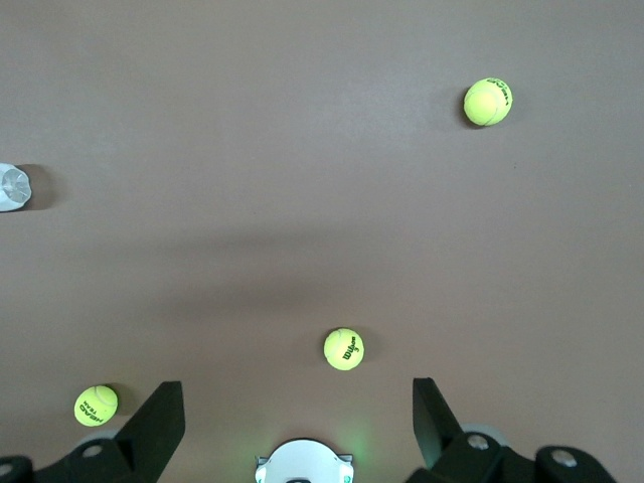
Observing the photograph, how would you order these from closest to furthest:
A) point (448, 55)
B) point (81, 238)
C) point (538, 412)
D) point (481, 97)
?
1. point (481, 97)
2. point (448, 55)
3. point (81, 238)
4. point (538, 412)

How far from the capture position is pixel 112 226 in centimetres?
66.7

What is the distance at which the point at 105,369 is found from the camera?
0.724m

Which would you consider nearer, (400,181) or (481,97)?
(481,97)

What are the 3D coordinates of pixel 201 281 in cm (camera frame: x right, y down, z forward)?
(-21.5, 6.7, 68.3)

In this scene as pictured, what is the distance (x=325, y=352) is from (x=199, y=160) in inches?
15.17

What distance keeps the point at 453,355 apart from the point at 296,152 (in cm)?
45.2

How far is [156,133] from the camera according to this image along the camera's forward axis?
2.076 ft

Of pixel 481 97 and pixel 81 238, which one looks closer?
pixel 481 97

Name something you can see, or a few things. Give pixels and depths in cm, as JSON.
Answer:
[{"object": "can", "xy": [11, 187], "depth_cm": 60.0}]

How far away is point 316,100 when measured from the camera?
2.019ft

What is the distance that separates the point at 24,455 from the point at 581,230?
44.08 inches

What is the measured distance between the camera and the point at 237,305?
0.691 m

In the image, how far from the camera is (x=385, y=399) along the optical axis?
722mm

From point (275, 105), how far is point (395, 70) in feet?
0.644

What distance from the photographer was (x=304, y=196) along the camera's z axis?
2.126 feet

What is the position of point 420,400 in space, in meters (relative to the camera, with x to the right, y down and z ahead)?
(0.036, 0.059, 0.146)

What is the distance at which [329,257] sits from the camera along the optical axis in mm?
668
